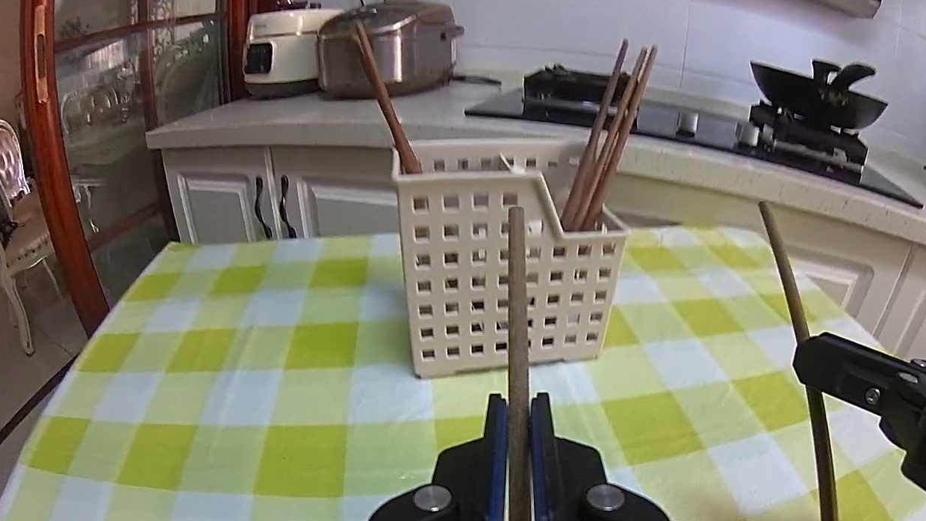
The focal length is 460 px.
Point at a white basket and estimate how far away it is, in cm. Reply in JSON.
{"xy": [452, 207], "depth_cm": 25.5}
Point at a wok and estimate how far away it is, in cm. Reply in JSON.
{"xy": [818, 99], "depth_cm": 63.1}
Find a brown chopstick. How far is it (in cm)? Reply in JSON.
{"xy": [647, 69], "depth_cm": 30.8}
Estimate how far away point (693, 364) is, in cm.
35.0
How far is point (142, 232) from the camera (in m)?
0.934
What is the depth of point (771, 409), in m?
0.307
